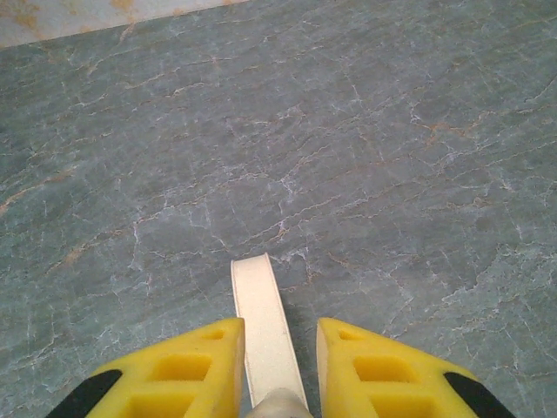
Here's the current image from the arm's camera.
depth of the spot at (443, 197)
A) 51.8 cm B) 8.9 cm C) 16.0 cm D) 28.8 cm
D)

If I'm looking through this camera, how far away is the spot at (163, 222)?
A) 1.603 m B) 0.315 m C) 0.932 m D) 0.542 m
B)

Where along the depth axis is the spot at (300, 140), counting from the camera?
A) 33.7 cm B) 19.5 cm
A)

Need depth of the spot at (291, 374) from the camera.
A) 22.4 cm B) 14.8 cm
B)

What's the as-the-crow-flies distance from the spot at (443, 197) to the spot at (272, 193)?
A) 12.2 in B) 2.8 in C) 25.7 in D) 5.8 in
D)

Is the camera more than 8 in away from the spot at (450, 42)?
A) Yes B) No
A)

